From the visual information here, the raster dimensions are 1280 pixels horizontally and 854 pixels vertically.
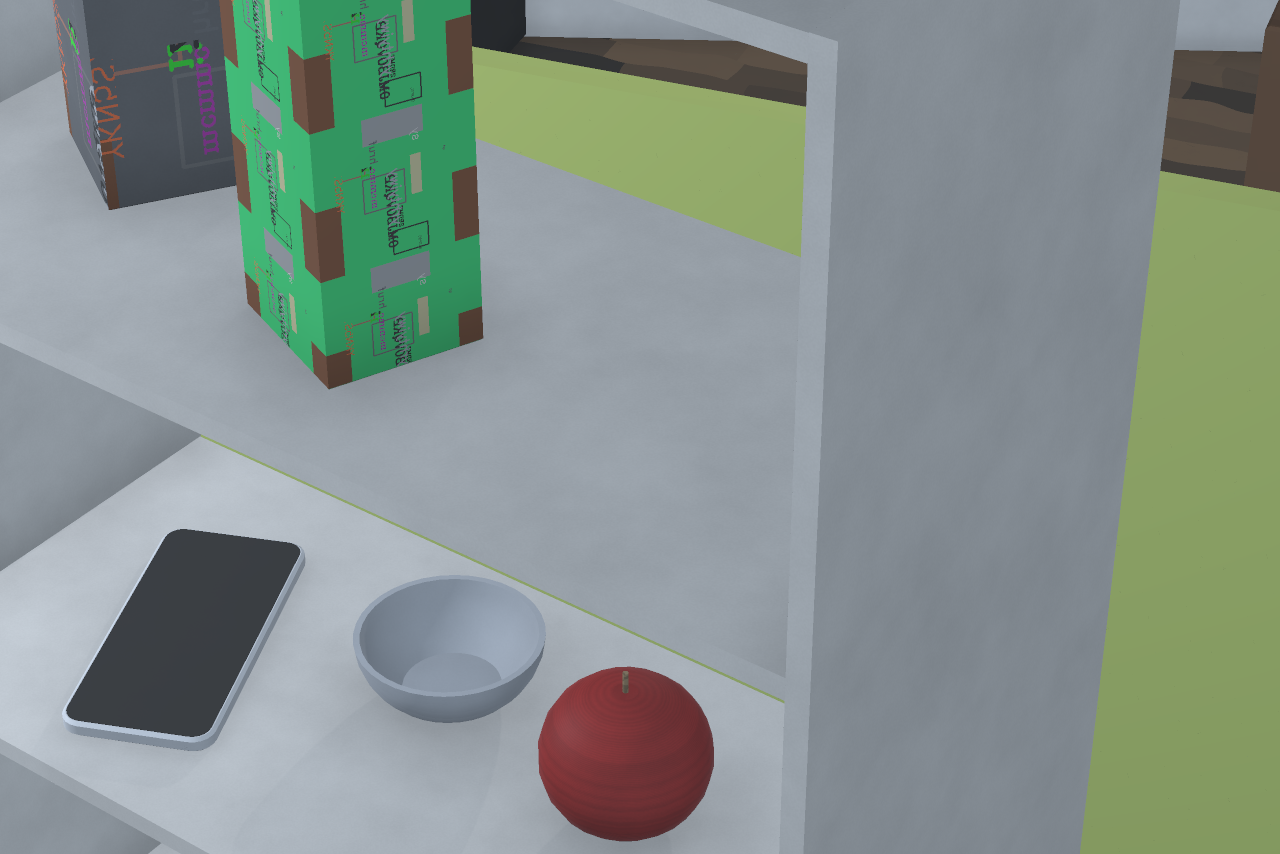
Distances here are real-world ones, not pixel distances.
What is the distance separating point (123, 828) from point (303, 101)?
635 mm

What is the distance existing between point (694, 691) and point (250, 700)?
202mm

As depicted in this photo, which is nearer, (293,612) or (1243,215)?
(293,612)

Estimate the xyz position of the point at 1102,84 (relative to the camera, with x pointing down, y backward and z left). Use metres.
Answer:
(-0.116, -0.971, -0.157)

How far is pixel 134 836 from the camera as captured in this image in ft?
5.082

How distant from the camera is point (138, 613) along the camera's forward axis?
134.4 cm

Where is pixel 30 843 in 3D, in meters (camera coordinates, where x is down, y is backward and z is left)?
(0.214, -1.476, 0.314)

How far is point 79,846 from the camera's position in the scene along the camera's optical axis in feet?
4.959

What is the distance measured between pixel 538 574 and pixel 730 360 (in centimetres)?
14.8

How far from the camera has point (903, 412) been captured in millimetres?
929

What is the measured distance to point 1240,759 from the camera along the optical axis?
5.740 ft

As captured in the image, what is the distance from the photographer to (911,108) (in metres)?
0.859

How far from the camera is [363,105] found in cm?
103.1

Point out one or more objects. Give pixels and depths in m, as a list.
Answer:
- phone [185, 640]: 1.327 m

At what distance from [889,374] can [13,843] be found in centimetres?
72.0

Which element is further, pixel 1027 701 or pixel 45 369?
pixel 45 369

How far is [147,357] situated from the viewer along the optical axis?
110.7 cm

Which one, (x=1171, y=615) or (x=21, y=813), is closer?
(x=21, y=813)
